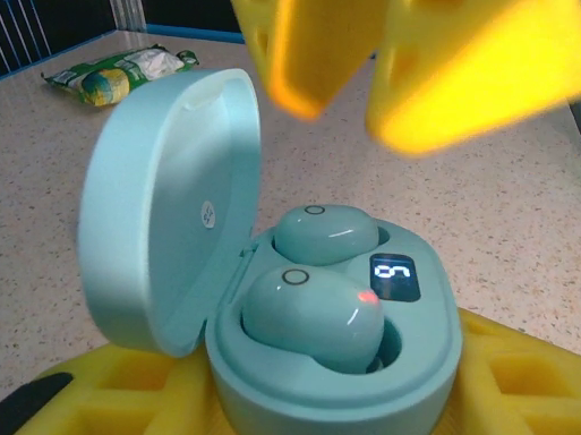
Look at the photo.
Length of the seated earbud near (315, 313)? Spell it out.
Two centimetres
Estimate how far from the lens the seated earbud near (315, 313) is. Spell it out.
Six centimetres
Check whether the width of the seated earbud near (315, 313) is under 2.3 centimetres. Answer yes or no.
Yes
